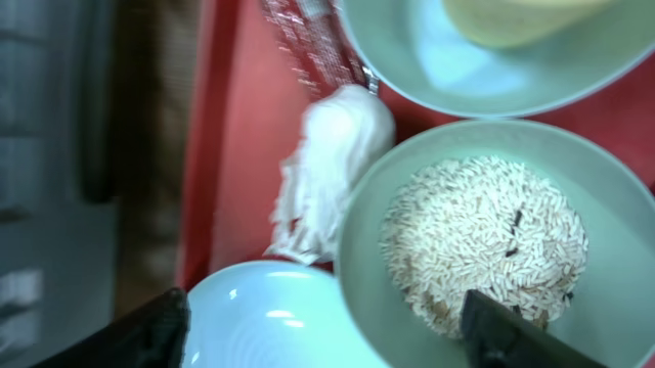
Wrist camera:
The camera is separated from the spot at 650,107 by 0.143 meters.
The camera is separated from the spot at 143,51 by 0.228 meters.
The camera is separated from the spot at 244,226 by 0.217 meters.
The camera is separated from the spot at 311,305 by 0.203 meters.
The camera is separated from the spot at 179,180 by 0.232 meters.
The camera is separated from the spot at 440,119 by 0.171 meters.
